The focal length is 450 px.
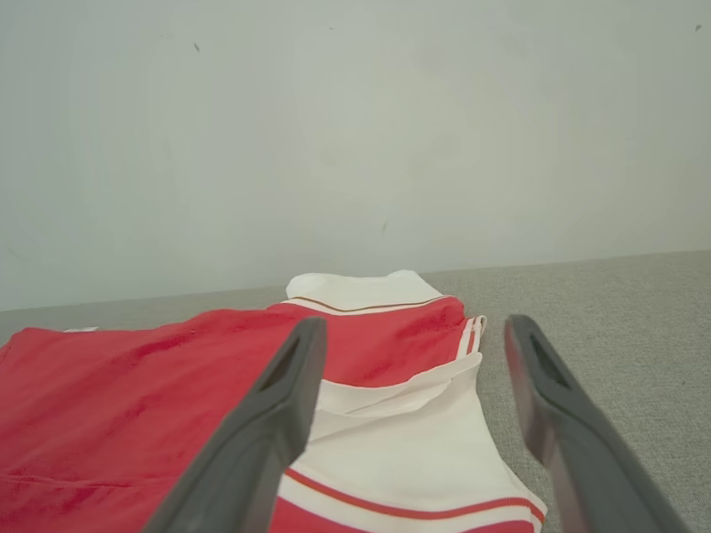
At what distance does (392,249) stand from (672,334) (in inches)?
14.84

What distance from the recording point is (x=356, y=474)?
0.718ft

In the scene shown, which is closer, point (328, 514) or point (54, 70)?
point (328, 514)

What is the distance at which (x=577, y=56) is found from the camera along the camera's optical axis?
1.517 feet

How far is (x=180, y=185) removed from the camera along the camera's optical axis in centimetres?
63.7

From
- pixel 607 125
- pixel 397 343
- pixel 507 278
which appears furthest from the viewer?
pixel 607 125

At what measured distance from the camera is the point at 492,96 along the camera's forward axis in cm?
50.1

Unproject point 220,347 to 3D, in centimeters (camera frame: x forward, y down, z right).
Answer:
(35.3, 6.1, -9.9)

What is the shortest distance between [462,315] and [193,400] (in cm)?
19.0

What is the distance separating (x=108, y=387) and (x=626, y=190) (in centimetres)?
55.6

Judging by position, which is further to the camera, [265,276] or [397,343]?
[265,276]

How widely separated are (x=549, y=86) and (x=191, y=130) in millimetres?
433

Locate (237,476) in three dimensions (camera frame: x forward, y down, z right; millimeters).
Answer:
(74, 33, -18)

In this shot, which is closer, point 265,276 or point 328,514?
point 328,514

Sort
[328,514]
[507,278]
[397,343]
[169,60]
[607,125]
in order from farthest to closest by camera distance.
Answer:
[169,60], [607,125], [507,278], [397,343], [328,514]

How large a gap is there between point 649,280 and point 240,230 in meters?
0.50

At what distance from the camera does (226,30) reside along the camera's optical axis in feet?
1.76

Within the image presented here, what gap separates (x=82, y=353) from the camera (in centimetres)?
39.2

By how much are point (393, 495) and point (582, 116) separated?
0.46 m

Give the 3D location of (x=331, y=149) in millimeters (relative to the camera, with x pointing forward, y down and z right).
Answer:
(570, -142, -28)

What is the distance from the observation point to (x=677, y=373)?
0.817 feet

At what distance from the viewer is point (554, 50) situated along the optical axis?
46.6cm

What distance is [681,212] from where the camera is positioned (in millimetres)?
502
